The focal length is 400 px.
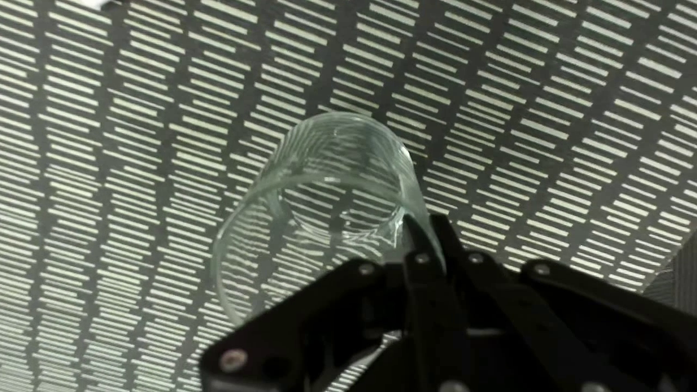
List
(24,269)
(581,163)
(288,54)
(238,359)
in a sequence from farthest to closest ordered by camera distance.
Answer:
(24,269)
(581,163)
(288,54)
(238,359)

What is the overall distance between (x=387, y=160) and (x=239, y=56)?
0.09 meters

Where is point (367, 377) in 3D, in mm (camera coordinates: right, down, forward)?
(3, 38, 84)

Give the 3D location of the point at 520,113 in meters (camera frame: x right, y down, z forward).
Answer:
(0.091, -0.045, 0.215)

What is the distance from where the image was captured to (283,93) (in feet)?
0.69

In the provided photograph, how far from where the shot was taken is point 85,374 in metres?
0.30

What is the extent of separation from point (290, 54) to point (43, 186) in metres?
0.16

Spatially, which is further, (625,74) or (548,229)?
(548,229)

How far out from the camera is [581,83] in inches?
8.20

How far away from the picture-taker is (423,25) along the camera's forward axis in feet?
0.65

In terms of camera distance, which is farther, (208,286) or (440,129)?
(208,286)

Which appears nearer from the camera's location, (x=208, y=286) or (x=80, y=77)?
(x=80, y=77)

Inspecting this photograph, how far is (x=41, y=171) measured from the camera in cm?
22.7

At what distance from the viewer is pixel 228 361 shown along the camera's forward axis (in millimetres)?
84

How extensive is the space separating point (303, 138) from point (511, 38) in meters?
0.12

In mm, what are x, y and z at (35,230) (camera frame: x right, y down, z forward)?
(-193, 20, 243)

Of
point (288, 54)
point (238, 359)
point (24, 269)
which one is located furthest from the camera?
point (24, 269)

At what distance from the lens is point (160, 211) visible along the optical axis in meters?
0.24

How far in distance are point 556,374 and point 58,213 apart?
0.886 feet

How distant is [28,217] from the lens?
0.24 metres

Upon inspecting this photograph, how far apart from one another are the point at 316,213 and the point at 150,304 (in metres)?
0.13

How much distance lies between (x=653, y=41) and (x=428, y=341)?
0.21 meters

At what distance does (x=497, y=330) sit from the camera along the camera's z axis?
99 millimetres
